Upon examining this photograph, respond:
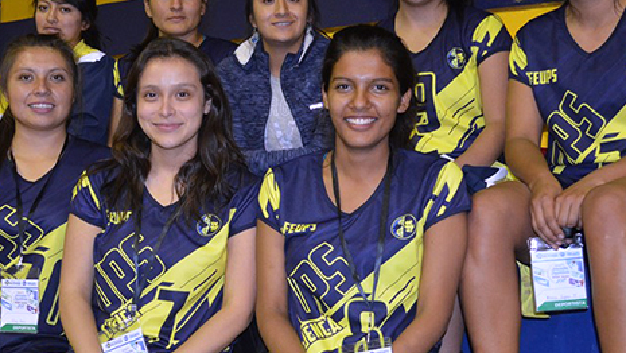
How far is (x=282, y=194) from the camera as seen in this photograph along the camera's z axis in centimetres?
190

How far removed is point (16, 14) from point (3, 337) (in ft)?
15.4

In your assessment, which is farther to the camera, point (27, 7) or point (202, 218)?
point (27, 7)

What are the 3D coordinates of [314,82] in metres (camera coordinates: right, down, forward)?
(0.00, -0.24, 2.42)

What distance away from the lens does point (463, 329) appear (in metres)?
2.01

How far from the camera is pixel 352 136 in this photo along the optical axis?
1.86m

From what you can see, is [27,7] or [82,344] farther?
[27,7]

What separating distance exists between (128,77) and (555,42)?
96 cm

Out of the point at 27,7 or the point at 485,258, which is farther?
the point at 27,7

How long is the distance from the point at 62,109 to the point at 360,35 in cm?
78

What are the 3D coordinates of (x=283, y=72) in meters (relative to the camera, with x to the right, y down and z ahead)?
(-0.08, -0.27, 2.46)

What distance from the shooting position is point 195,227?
6.35 feet

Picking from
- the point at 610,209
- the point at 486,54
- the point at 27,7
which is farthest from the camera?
the point at 27,7

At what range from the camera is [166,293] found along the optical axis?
6.24ft

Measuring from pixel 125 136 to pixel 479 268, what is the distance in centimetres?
82

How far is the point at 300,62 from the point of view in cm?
246

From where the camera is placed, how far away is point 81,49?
3050 millimetres

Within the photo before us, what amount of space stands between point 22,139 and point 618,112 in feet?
4.52

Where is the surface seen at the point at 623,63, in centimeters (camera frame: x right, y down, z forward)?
(65, -23, 202)

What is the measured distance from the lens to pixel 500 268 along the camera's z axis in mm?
1832

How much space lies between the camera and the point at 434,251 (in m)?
1.78

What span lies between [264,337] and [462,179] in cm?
50

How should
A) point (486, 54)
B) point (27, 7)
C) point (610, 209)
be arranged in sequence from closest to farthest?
point (610, 209), point (486, 54), point (27, 7)
